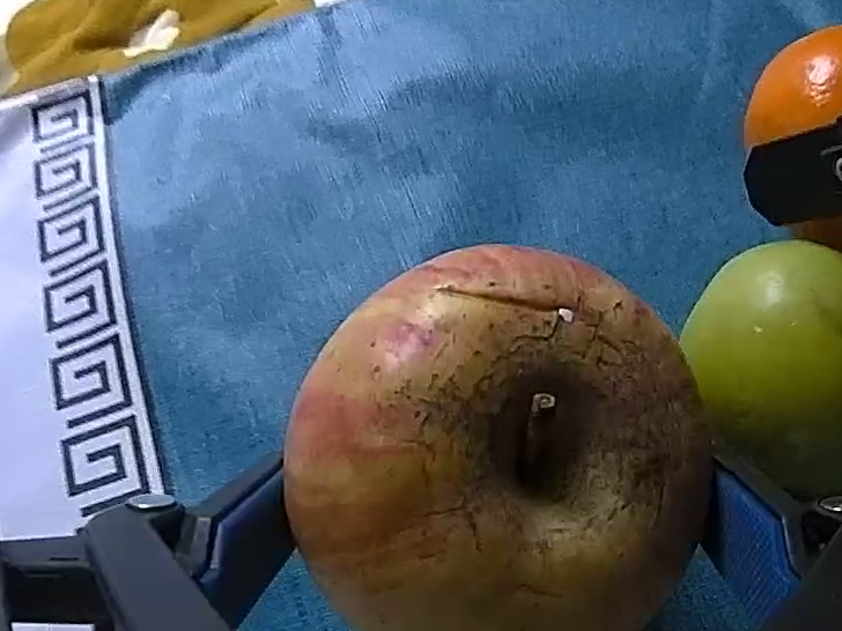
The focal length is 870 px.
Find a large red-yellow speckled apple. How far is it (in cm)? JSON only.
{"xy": [497, 451], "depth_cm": 11.5}
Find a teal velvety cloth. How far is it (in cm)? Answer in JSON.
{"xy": [555, 96], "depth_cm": 25.8}
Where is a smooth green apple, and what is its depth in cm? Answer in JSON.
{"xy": [799, 336], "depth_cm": 16.2}
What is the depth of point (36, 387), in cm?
20.5
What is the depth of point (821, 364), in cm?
16.1
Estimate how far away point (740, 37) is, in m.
0.272
